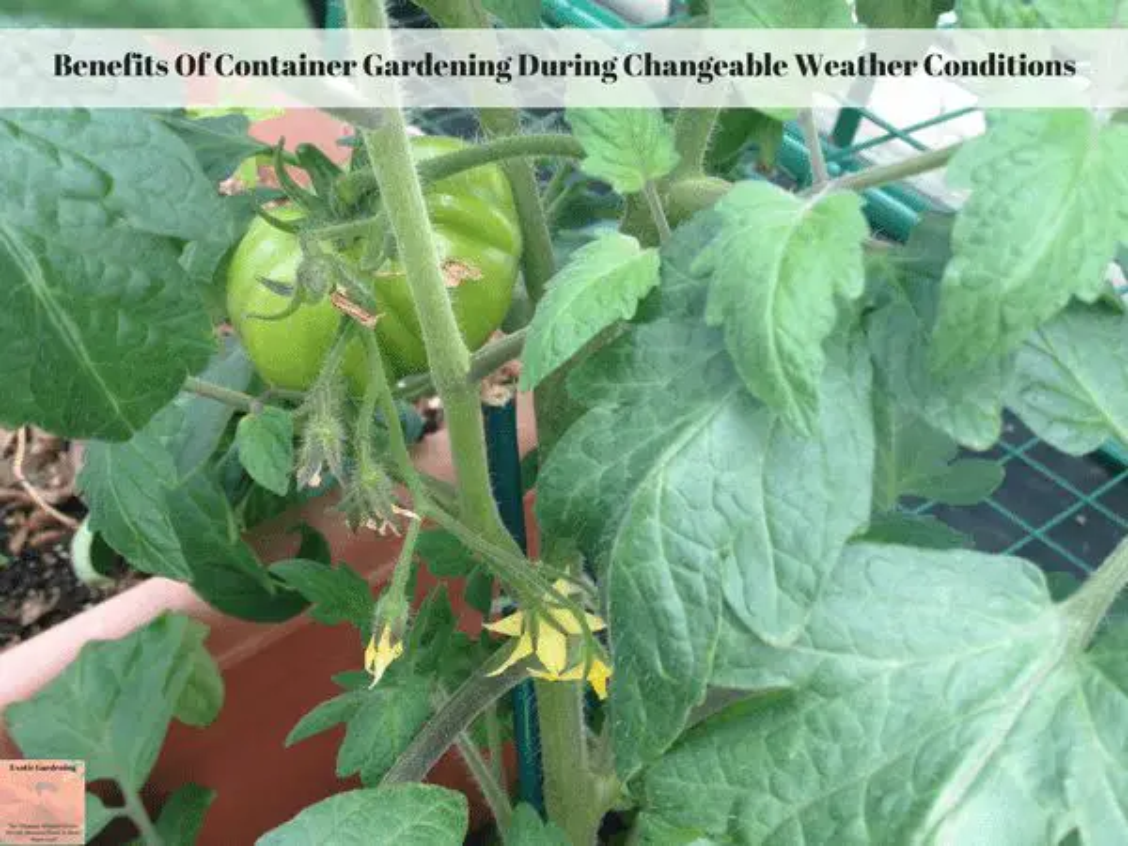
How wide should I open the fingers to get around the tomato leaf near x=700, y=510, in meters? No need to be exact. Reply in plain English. The breadth of the tomato leaf near x=700, y=510 is about 0.06 meters.
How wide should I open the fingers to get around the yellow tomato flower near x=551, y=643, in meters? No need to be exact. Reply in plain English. The breadth of the yellow tomato flower near x=551, y=643 is about 0.03 meters.
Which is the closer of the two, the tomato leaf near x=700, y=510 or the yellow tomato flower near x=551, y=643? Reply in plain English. For the tomato leaf near x=700, y=510 versus the yellow tomato flower near x=551, y=643, closer to the camera is the tomato leaf.
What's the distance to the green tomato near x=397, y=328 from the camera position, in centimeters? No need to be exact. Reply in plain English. The green tomato near x=397, y=328 appears at a camera distance of 46 centimeters.
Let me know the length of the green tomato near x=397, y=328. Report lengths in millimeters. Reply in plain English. The longest measurement of the green tomato near x=397, y=328 is around 72 millimeters.
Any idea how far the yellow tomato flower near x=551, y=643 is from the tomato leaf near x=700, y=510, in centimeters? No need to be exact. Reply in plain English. The vector from the yellow tomato flower near x=551, y=643 to the tomato leaf near x=700, y=510 has a length of 9 centimeters.
